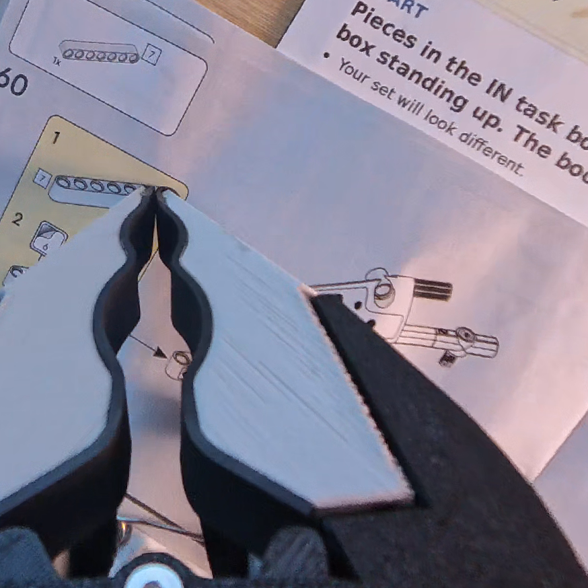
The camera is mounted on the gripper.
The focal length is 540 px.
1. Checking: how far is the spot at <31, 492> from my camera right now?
It's roughly 6.1 centimetres from the lens.
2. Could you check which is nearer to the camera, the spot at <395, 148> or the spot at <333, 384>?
The spot at <333, 384> is nearer.
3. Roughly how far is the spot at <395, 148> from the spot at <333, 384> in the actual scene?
Somewhere around 7.6 centimetres.
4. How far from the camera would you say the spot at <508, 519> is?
Around 7.3 centimetres.
